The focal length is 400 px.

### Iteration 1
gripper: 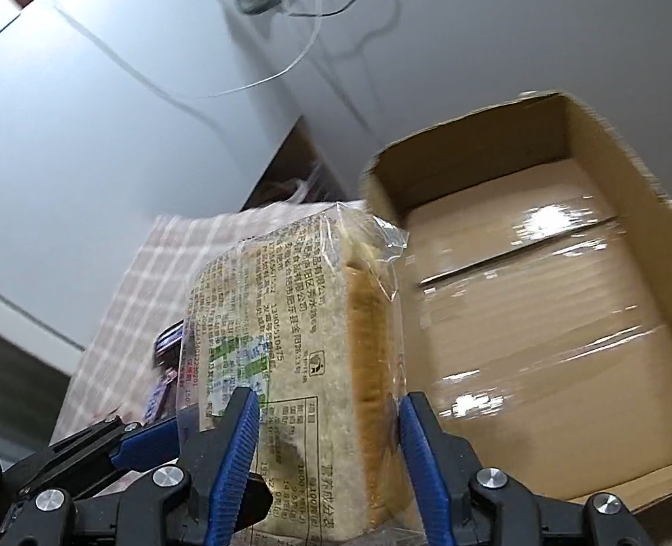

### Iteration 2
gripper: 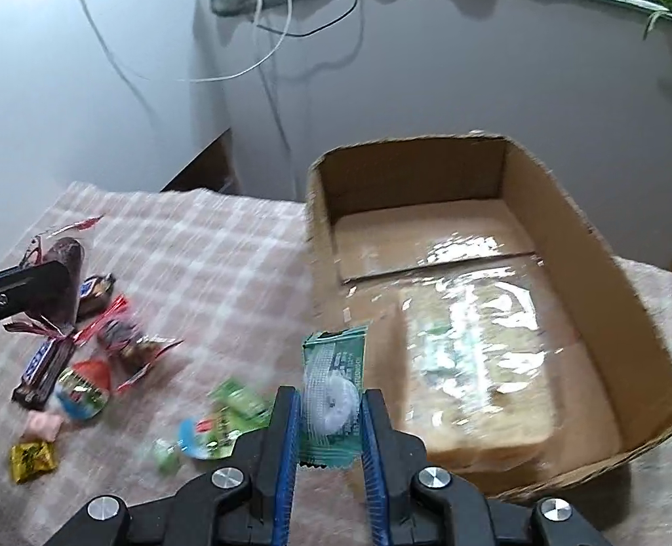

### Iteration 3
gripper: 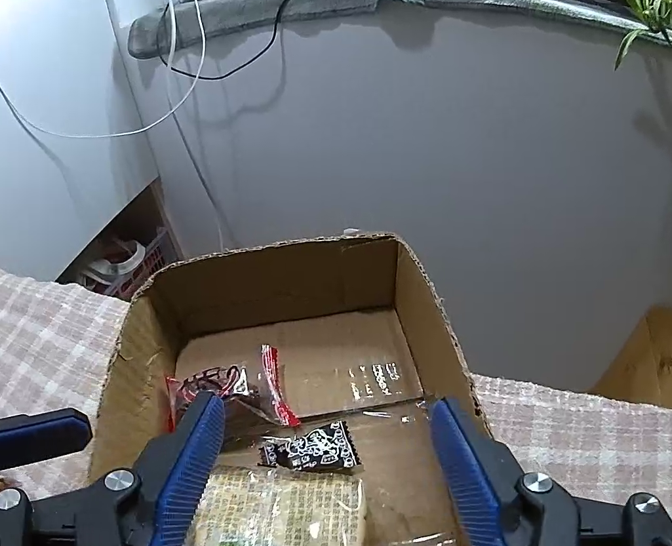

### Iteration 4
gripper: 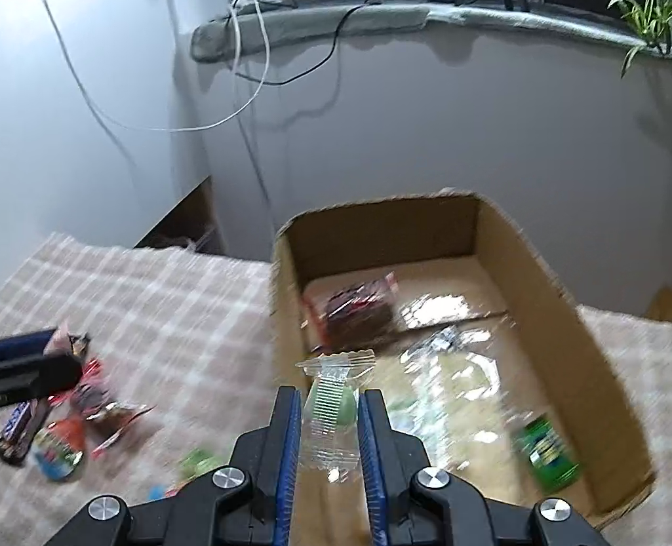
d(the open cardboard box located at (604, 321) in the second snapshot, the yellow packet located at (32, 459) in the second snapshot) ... 38.3 centimetres
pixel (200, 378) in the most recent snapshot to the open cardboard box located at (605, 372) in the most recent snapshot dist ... 26.3 centimetres
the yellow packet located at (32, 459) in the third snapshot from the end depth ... 19.5 centimetres
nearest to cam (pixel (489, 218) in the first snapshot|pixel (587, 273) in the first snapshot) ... pixel (587, 273) in the first snapshot
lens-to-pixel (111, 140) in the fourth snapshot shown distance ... 55.6 centimetres
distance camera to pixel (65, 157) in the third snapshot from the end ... 46.1 centimetres
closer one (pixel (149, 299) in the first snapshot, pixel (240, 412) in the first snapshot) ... pixel (240, 412) in the first snapshot
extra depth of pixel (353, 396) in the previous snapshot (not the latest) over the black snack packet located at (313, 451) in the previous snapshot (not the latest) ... 3.1 centimetres
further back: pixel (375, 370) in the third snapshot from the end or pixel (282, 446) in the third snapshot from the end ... pixel (375, 370) in the third snapshot from the end
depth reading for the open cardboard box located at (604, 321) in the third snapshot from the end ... 20.5 centimetres
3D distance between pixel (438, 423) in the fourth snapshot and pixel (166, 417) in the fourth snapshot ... 18.2 centimetres
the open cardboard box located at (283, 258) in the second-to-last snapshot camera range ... 24.5 centimetres
